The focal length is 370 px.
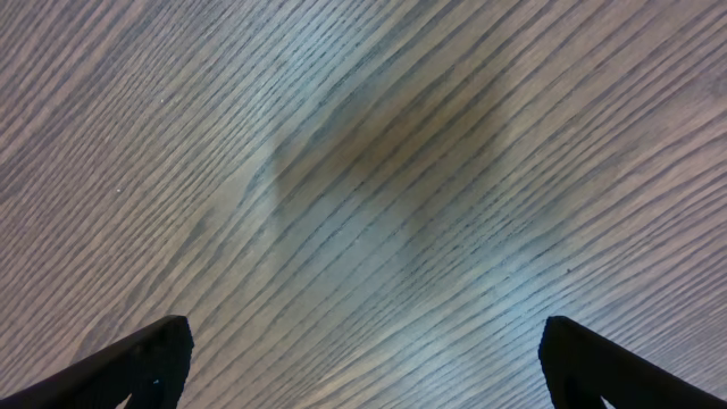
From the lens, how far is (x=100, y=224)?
0.676 ft

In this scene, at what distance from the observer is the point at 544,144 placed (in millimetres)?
184

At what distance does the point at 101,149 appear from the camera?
0.636 ft

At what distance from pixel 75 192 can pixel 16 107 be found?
50mm

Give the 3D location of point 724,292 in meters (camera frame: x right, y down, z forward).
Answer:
(0.201, 0.050, 0.203)

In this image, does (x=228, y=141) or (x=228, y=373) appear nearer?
(x=228, y=141)

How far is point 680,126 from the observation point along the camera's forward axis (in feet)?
0.588

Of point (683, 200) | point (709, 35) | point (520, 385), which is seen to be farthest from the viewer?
point (520, 385)

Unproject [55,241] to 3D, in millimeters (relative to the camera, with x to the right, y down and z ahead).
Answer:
(-176, 22, 210)

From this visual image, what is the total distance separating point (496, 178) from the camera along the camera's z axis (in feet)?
0.623

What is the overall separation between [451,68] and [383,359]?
16.9 centimetres

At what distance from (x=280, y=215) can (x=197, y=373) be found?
0.122 meters

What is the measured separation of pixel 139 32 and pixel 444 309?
21.5 centimetres

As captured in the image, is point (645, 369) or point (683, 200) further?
point (683, 200)

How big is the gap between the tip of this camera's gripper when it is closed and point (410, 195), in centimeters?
11.0

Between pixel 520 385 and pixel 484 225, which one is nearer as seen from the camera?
pixel 484 225

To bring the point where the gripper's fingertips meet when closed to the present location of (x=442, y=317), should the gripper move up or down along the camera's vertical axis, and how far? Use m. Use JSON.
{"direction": "down", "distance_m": 0.032}

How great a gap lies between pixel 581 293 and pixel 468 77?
0.446ft

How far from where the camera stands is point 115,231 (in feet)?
0.678

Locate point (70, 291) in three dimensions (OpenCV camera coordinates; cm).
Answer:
(-17.3, 5.3, 21.9)

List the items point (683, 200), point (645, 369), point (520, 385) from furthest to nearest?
point (520, 385) > point (683, 200) > point (645, 369)

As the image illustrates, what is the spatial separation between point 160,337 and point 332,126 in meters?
0.128

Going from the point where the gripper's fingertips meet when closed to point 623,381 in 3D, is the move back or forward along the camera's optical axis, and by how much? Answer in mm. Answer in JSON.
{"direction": "back", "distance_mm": 29}

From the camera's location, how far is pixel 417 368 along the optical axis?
22.4 centimetres

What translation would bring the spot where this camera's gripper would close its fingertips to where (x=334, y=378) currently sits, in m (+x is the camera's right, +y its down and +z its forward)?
(-0.016, 0.075, 0.134)

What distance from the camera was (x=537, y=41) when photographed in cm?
17.1

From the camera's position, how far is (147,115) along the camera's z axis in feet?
0.617
